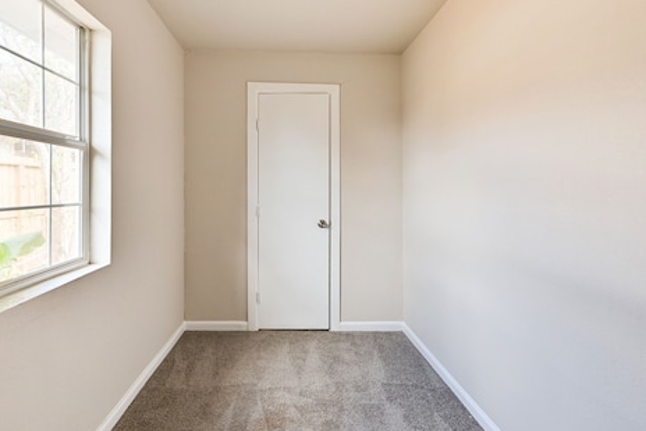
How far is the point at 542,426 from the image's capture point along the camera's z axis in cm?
153

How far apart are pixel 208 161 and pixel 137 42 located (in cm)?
121

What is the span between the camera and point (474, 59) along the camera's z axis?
2.09 meters

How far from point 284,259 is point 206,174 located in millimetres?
1023

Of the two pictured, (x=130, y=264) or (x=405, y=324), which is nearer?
(x=130, y=264)

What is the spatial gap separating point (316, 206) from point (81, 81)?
78.0 inches

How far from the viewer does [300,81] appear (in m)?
3.33

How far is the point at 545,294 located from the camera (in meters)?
1.51

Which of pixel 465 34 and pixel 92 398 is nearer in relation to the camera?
pixel 92 398

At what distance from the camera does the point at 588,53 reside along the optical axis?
1294 mm

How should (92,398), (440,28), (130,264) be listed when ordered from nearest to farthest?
1. (92,398)
2. (130,264)
3. (440,28)

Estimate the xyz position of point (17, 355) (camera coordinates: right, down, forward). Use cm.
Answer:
(-104, 48, 125)

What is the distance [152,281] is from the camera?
251 centimetres

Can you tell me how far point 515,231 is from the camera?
5.61 ft

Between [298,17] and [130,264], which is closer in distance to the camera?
[130,264]

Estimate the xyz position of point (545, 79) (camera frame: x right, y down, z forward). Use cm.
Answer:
(88, -54, 151)

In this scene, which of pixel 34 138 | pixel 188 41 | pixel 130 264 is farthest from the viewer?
pixel 188 41

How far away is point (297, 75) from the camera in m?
3.33

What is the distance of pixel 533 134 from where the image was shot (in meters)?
1.58

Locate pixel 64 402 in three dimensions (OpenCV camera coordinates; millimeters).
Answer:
(-1068, 774, 1523)

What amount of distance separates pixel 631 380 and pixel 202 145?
3.15 meters

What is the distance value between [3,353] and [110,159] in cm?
101

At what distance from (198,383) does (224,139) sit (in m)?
1.98
